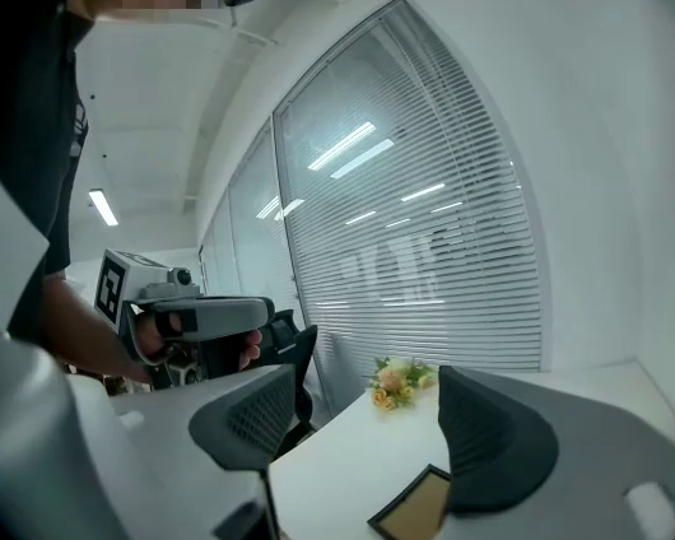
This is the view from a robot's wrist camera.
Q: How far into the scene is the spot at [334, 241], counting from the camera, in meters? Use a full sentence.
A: The range from the camera to the spot at [334, 241] is 0.935 m.
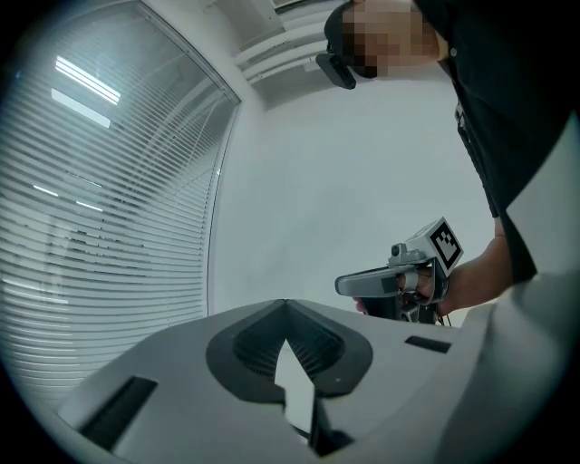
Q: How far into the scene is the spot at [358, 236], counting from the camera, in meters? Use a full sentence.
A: The range from the camera to the spot at [358, 236] is 0.632 m.
